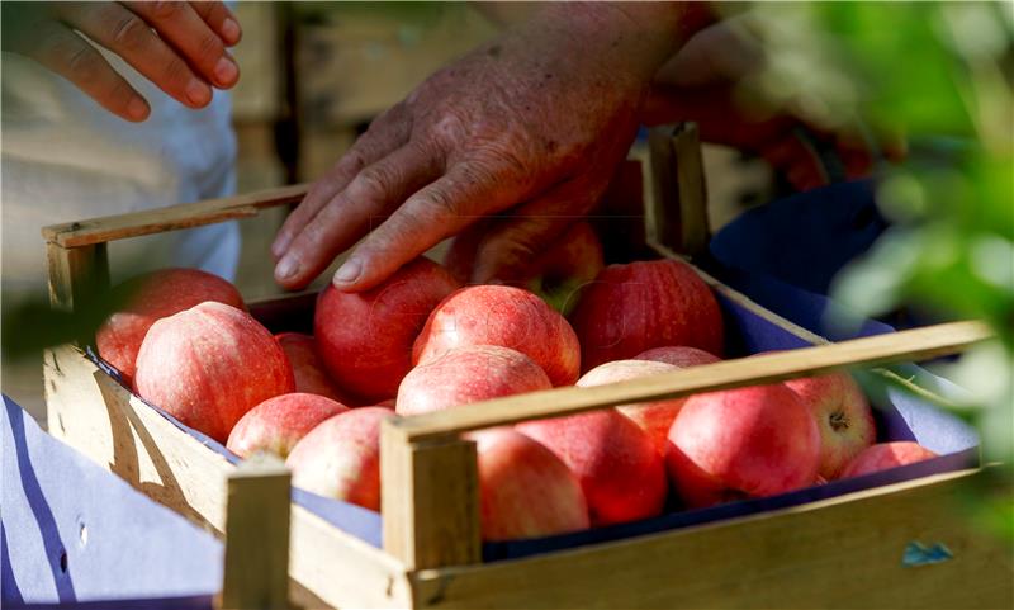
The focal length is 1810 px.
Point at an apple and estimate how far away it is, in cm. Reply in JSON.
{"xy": [502, 329], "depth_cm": 93.0}
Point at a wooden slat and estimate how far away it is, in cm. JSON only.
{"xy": [696, 378], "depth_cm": 73.8}
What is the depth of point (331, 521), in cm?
75.8
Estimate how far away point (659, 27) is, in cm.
116.1
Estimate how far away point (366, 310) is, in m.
0.990
